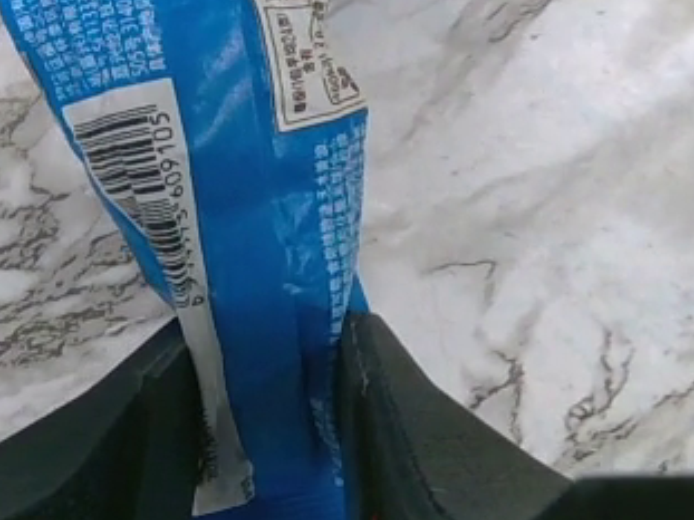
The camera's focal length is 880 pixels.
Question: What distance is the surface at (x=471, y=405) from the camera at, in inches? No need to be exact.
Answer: Maybe 9 inches.

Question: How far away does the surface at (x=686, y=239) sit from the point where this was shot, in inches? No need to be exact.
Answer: Maybe 8 inches.

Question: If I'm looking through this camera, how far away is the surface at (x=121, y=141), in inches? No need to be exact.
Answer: Its depth is about 5 inches.

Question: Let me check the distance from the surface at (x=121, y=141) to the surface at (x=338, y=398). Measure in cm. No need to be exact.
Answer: Estimated: 5 centimetres.

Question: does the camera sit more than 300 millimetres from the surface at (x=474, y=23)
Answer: no

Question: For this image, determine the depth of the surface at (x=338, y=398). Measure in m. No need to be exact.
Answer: Around 0.13 metres.

